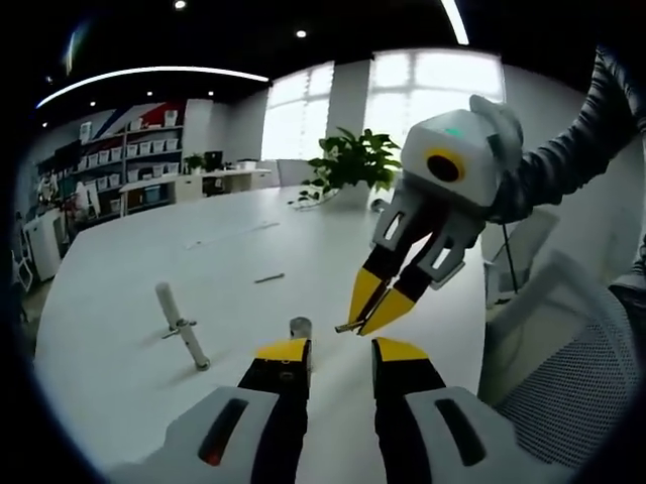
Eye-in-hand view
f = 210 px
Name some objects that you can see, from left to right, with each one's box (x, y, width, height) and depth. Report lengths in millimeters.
white storage bin: [166, 138, 13, 13], 3322 mm
small metal cylinder: [177, 320, 33, 51], 142 mm
green potted plant: [184, 153, 21, 20], 2538 mm
green potted plant: [296, 127, 105, 81], 827 mm

